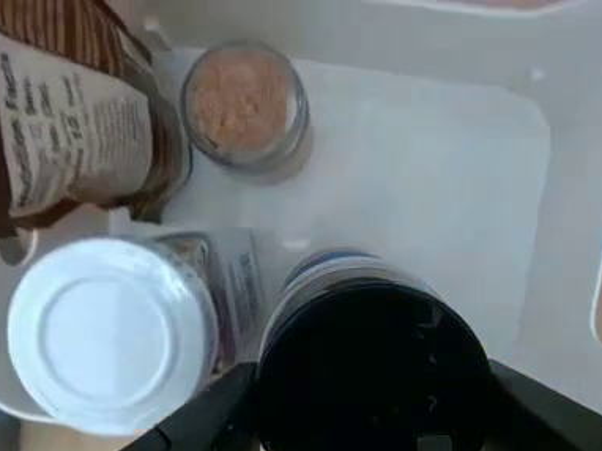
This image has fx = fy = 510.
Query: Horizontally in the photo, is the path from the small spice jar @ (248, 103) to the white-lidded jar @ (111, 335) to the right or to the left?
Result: Left
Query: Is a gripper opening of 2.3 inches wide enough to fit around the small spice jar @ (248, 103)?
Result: Yes
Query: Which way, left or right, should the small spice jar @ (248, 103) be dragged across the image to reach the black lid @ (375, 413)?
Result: Right
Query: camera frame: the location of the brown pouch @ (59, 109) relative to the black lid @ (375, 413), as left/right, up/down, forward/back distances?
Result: Left by 2.9 inches; up by 2.6 inches; forward by 1.3 inches
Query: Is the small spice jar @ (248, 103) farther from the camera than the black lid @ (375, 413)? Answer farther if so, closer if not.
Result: Farther
